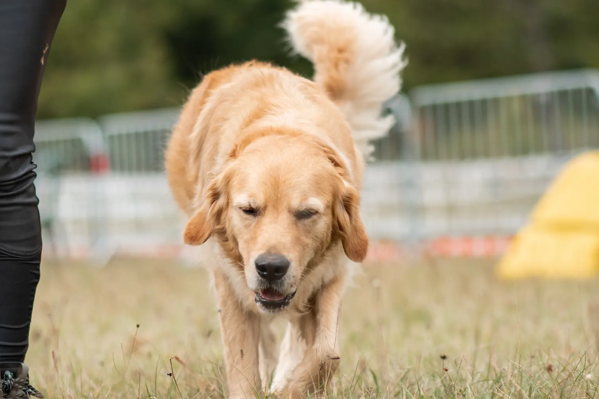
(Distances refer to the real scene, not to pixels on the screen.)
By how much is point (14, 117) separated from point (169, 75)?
2313 inches

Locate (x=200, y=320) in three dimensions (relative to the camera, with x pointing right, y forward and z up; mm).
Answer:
(-548, 9807, -671)

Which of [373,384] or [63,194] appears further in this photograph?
[63,194]

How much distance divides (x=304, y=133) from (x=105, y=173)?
55.2 feet

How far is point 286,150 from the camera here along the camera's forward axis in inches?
233

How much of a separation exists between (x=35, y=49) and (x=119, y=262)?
51.2 feet

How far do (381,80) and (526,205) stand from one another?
11.7m

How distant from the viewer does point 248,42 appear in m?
61.1

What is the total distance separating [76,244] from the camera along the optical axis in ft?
75.9

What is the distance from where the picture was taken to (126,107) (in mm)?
56139

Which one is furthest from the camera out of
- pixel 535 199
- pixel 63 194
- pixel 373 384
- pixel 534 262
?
pixel 63 194

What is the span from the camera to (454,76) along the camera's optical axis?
2509 inches

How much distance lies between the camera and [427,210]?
20.0 m

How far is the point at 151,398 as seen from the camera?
5.58 metres

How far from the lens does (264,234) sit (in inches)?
222

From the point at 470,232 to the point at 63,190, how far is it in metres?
5.83

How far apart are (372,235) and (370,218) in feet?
12.1

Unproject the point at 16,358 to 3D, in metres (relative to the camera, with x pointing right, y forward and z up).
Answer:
(-0.79, 4.97, -0.45)

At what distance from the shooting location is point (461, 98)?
2055cm

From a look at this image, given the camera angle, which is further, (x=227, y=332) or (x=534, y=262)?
(x=534, y=262)

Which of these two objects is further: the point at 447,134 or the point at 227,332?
the point at 447,134

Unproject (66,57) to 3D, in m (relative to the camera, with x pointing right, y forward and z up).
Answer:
(-7.66, 58.31, 4.67)

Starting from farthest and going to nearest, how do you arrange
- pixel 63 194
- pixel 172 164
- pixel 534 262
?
pixel 63 194, pixel 534 262, pixel 172 164
